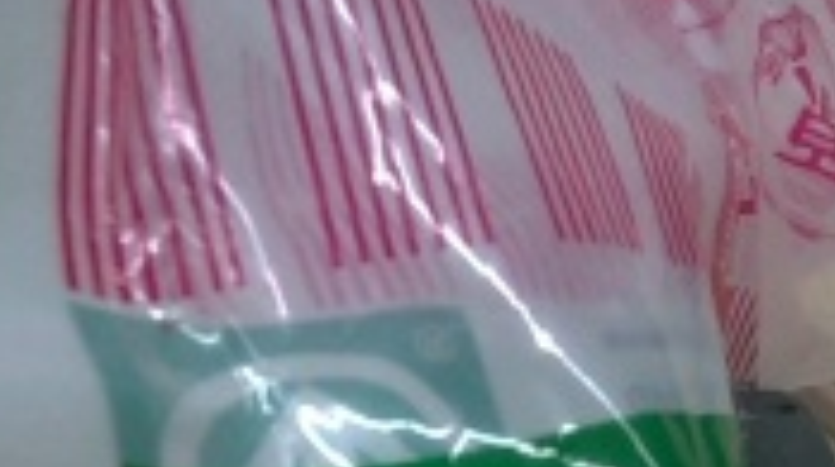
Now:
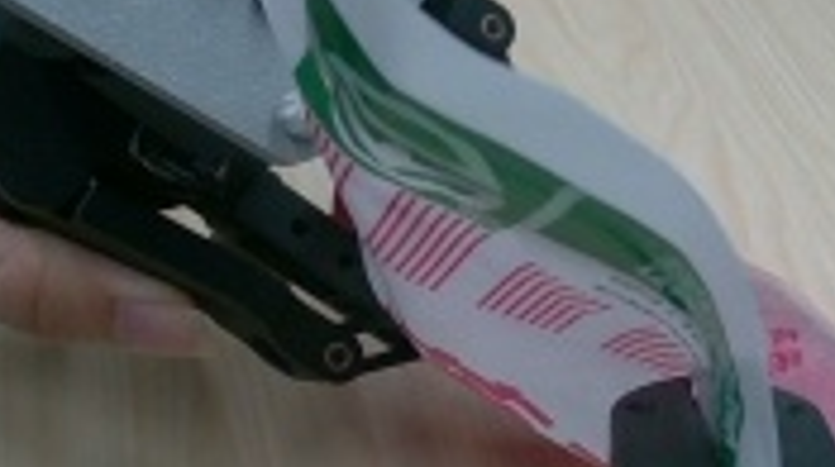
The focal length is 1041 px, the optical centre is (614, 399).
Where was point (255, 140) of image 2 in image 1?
moved
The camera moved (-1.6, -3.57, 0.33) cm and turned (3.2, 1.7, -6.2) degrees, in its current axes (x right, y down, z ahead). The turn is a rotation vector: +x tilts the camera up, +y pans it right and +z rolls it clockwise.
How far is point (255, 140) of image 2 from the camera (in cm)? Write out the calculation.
Same point in image 1: it moved, so can't triangulate
Depth by eye ≈ 12.2 cm
